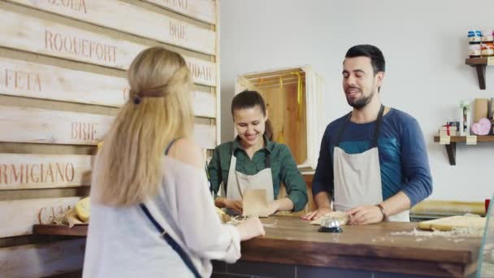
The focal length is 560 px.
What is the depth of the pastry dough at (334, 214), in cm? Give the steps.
Endpoints: (310, 221), (347, 222)
True span ≈ 15.6 cm
Apparent span = √((347 - 310)² + (222 - 221)²) = 37 px
Distance from the camera = focal length × true span / apparent span = 560 × 15.6 / 37 = 236.1 cm
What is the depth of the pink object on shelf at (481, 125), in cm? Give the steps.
Endpoints: (471, 126), (491, 126)
True span ≈ 15.2 cm
Apparent span = 491 - 471 = 20 px
Distance from the camera = focal length × true span / apparent span = 560 × 15.2 / 20 = 425.6 cm
